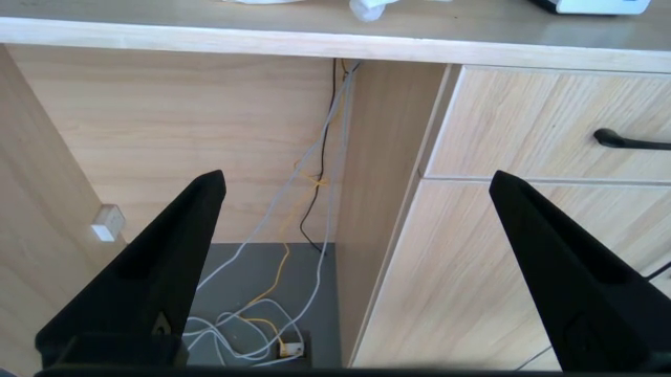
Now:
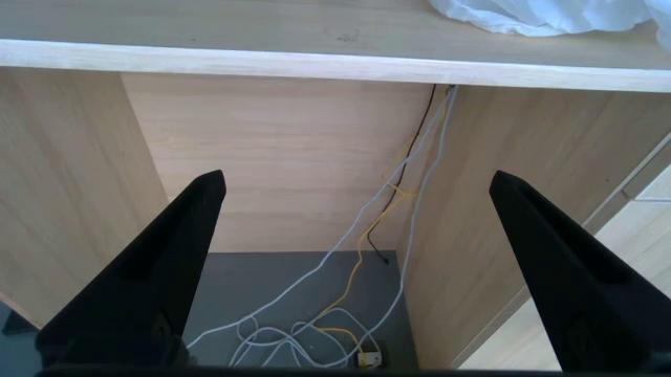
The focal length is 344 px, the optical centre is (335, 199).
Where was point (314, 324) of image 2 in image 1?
[240, 314]
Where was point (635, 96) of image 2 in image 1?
[421, 69]
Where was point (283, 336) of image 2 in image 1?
[206, 326]
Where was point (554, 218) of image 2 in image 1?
on the gripper
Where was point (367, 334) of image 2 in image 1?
[289, 325]
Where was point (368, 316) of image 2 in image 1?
[296, 308]
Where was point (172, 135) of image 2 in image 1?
[81, 123]
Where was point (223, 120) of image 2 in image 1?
[129, 109]
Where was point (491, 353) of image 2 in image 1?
[379, 344]
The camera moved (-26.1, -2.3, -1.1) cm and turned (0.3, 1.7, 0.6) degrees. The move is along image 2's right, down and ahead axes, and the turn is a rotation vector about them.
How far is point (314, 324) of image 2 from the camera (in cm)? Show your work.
Same point in image 1: (240, 314)
Lens distortion: small
With the camera's turn undone = (240, 314) rotated by (-0.3, -1.7, -0.6) degrees = (230, 318)
Shift in x = 230 - 314 = -84 px
Pixels from centre = 230 - 335 = -105 px
Depth = (focal length × move right - pixels from centre × move ahead) / shift = (344 × (-26.1) - (-105) × (-1.1)) / (-84) = (-8978.4 - 115.5) / (-84) = -9093.9 / (-84) = 108.3 cm
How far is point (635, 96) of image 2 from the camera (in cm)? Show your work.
Same point in image 1: (421, 69)
Lens distortion: small
With the camera's turn undone = (421, 69) rotated by (-0.3, -1.7, -0.6) degrees = (409, 71)
Shift in x = 409 - 635 = -226 px
Pixels from centre = 409 - 335 = 74 px
Depth = (focal length × move right - pixels from centre × move ahead) / shift = (344 × (-26.1) - 74 × (-1.1)) / (-226) = (-8978.4 - (-81.4)) / (-226) = -8897 / (-226) = 39.4 cm
